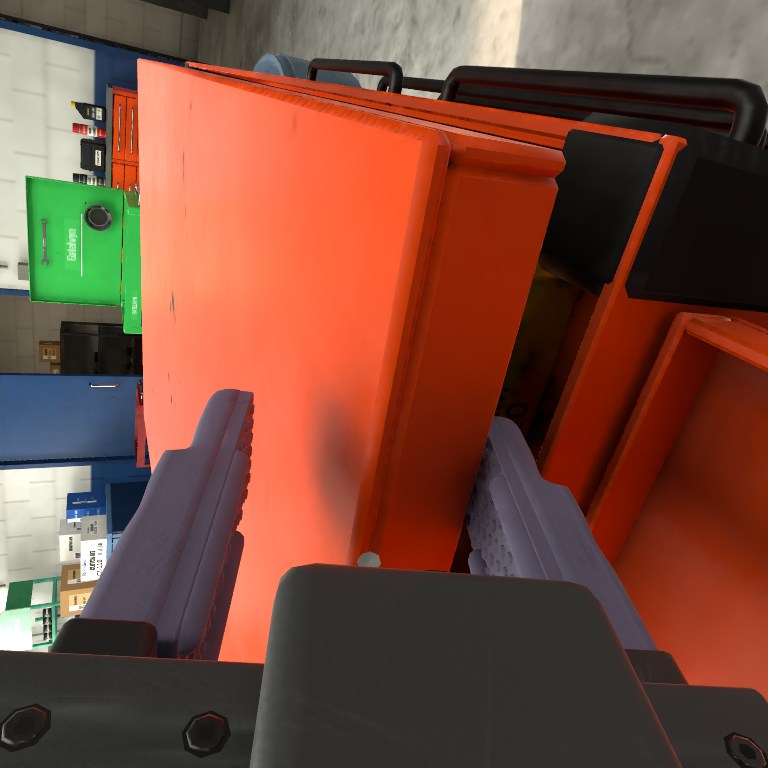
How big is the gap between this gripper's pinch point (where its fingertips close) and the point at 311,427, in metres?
0.016

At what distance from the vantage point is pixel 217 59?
233.94 inches

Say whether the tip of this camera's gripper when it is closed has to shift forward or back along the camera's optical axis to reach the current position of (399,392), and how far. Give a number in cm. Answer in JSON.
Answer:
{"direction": "back", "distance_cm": 3.5}

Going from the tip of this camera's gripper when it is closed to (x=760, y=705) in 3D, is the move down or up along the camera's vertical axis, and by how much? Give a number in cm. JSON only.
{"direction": "down", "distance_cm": 2.3}

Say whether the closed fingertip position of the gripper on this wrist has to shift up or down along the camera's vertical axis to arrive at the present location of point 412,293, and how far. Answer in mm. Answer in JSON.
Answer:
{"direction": "up", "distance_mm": 35}

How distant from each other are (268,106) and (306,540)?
0.139 m

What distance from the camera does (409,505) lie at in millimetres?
139

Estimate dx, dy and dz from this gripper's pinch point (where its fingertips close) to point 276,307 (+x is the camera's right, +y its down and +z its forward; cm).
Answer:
(-3.0, -4.2, 3.4)

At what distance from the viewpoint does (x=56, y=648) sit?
7.5cm

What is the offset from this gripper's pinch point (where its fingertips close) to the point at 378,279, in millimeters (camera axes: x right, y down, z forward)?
(5, -39, -38)

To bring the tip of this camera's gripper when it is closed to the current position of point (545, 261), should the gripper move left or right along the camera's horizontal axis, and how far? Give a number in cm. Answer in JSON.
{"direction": "right", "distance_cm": 5.1}

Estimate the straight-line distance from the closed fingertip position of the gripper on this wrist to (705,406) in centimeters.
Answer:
9.4

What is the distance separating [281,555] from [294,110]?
0.141 m

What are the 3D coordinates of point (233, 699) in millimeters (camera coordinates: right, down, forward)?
(-17, 35, 64)

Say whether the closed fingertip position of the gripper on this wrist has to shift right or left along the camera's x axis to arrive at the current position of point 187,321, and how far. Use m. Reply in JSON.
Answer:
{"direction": "left", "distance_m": 0.131}

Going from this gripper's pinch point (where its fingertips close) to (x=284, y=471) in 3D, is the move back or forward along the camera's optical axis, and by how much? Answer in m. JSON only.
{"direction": "forward", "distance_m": 0.033}

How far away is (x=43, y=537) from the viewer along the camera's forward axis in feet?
18.219

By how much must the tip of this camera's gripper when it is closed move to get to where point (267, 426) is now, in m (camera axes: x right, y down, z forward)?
(-0.036, -0.002, 0.052)

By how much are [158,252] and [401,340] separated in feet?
1.793

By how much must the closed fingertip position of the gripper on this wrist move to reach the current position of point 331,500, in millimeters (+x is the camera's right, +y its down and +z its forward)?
(-8, 13, -7)
